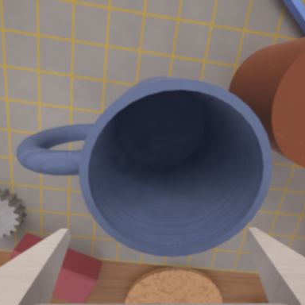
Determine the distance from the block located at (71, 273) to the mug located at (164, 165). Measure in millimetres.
107 millimetres
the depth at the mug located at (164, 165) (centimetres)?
16.5 centimetres
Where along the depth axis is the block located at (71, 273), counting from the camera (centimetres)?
17.2 centimetres
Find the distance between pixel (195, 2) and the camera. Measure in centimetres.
13.6 centimetres
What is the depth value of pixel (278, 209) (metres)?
0.184 metres
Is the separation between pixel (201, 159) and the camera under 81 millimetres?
No
